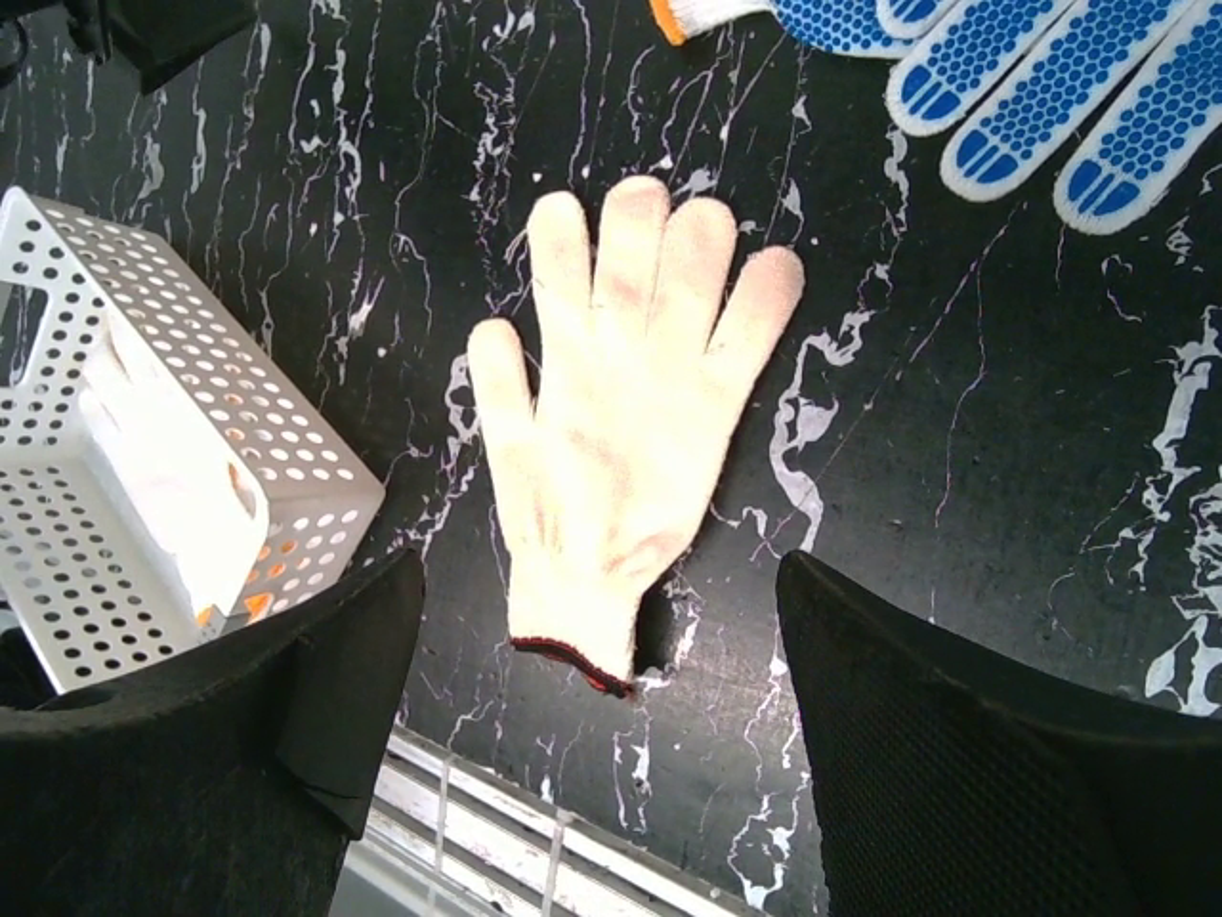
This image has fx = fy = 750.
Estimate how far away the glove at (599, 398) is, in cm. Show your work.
True size ≈ 19.5 cm
Edges: (508, 609), (682, 207)
Apparent size = sqrt((682 - 508)^2 + (609 - 207)^2) = 438 px
Depth = focal length * true size / apparent size = 750 * 19.5 / 438 = 33.4 cm
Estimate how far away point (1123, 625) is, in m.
0.240
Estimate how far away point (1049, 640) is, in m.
0.250
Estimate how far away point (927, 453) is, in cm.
26.7
